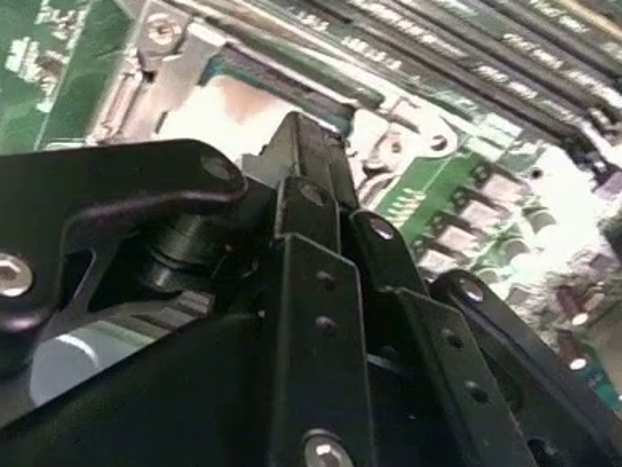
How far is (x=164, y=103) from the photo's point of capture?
0.542 feet

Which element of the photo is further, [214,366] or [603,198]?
[603,198]

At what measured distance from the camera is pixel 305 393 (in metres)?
0.072

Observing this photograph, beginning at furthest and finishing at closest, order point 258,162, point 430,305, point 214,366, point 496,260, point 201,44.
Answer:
point 496,260 > point 201,44 > point 258,162 > point 430,305 > point 214,366

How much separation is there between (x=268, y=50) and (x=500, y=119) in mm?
69

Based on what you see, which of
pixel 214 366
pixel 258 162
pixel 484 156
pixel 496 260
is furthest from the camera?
pixel 496 260

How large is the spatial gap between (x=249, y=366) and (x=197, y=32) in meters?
0.102

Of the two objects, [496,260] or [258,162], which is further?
[496,260]

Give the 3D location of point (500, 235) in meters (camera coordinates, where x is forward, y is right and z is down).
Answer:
(0.207, 0.060, 0.000)

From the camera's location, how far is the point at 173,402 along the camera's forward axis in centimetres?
7.0

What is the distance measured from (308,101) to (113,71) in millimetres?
54

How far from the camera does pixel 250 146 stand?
179 mm

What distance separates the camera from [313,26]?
0.523 ft

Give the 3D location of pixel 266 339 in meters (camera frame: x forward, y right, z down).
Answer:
(0.081, -0.006, 0.013)

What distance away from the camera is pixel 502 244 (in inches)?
8.21

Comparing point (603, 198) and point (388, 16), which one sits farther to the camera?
point (603, 198)

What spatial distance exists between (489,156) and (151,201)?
0.122 metres

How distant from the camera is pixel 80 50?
0.162m

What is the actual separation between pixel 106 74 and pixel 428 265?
11.2 centimetres

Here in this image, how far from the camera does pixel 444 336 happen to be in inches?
3.83

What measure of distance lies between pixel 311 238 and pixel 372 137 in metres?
0.076

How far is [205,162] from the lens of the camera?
0.109 meters

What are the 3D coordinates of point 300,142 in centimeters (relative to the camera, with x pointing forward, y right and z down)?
(14.4, -0.2, -2.1)
